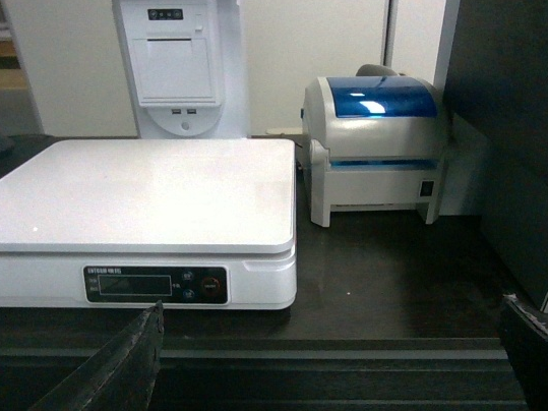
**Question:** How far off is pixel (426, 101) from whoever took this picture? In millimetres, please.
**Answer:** 499

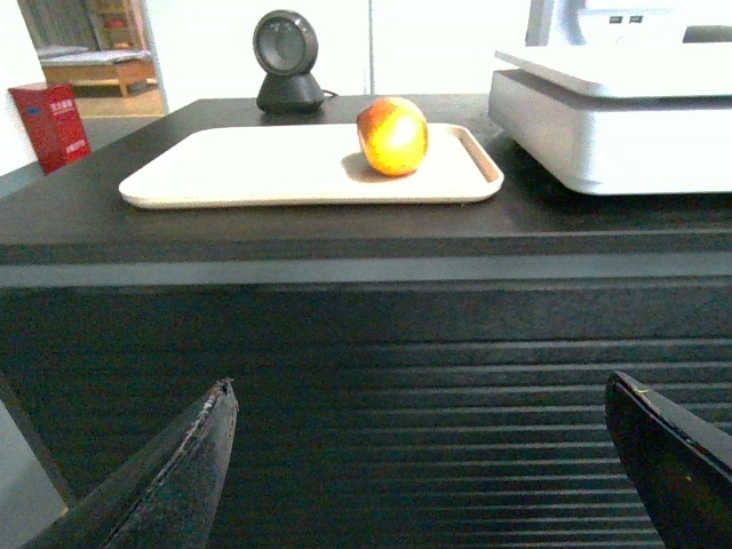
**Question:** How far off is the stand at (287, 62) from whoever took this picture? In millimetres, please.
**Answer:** 665

